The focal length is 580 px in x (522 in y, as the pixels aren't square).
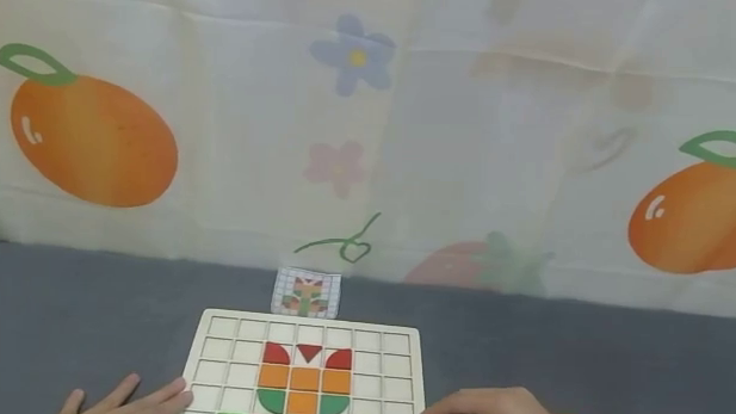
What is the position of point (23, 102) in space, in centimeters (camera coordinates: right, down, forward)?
(-31.1, -10.4, 51.6)

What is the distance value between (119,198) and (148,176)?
51 millimetres

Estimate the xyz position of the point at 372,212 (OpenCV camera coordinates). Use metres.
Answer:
(0.004, 0.007, 0.588)

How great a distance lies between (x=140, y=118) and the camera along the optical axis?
0.519 meters

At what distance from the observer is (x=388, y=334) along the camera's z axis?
0.587m

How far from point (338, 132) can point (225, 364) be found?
262 mm

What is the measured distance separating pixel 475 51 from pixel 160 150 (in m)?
0.299

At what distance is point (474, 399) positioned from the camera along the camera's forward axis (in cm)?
42.8

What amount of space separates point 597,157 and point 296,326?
1.127ft

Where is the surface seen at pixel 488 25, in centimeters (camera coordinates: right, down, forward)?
(9.3, -15.6, 46.7)

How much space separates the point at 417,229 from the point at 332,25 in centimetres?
25.4

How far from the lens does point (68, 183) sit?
1.876 ft

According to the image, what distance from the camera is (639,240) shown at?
62.2cm

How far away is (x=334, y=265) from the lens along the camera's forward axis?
63.8cm

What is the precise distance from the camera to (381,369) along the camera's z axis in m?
0.550

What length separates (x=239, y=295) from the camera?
60.6cm

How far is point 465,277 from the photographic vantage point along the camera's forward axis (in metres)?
0.659

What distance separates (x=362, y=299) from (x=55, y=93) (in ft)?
1.214
